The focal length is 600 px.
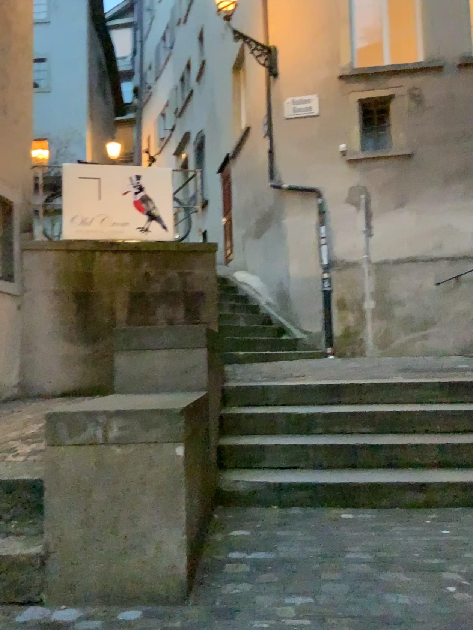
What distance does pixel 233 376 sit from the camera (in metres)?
4.61

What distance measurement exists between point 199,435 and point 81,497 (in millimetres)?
754

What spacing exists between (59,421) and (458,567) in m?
1.59

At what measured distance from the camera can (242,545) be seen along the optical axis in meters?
2.61

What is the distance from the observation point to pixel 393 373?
4.29m

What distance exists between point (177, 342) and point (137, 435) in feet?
3.49

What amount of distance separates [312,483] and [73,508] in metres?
1.60

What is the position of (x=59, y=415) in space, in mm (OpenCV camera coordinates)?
(-635, 363, 2153)

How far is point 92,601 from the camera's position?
6.64 ft

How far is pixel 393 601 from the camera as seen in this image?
1992 millimetres

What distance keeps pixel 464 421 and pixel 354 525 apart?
1.25 m

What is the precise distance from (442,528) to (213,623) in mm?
1339

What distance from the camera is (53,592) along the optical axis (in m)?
2.04

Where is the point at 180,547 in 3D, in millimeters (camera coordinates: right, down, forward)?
(-193, 801, 2066)

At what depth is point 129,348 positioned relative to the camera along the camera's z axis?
3.15 m

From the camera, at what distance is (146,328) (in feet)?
10.5

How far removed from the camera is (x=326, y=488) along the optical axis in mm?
3280

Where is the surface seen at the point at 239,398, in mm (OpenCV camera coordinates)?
(20, 601, 4278)
